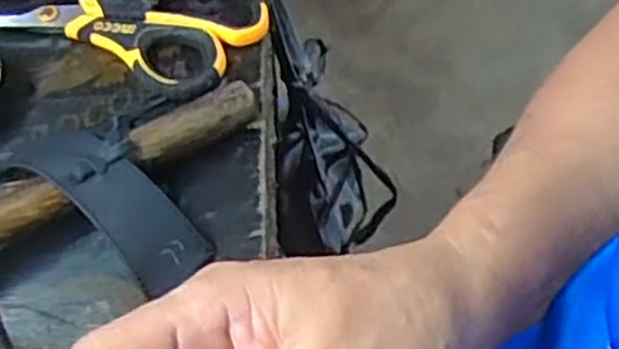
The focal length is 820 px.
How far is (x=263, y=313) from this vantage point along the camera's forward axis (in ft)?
0.794

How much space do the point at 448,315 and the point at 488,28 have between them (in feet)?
4.082

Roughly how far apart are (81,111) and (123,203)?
0.293ft

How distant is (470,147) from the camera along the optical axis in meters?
1.301

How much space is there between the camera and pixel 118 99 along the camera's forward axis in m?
0.429

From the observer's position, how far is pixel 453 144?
1.300m

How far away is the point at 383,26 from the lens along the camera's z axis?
1.401 metres

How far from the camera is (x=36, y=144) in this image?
41.6 centimetres

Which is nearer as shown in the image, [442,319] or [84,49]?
[442,319]

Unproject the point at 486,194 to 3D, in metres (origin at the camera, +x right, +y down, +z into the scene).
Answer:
(0.062, 0.007, 0.294)

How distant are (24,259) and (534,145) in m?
0.233

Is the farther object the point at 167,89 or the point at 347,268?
the point at 167,89

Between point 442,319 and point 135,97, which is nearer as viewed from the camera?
point 442,319

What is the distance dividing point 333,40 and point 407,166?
0.824ft

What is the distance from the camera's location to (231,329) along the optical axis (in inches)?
9.54

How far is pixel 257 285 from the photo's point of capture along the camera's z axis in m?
0.246

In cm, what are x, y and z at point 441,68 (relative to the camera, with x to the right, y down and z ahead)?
(22.3, -18.0, 138.7)

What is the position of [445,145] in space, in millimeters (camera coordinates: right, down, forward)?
(214, -46, 1303)

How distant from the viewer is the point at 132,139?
1.259ft

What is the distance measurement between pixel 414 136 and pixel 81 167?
3.231 ft

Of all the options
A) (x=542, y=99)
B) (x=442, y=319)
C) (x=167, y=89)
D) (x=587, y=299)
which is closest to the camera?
(x=442, y=319)

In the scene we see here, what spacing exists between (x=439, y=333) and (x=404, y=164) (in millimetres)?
1046

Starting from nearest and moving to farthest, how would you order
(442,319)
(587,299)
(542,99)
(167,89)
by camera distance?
1. (442,319)
2. (587,299)
3. (542,99)
4. (167,89)
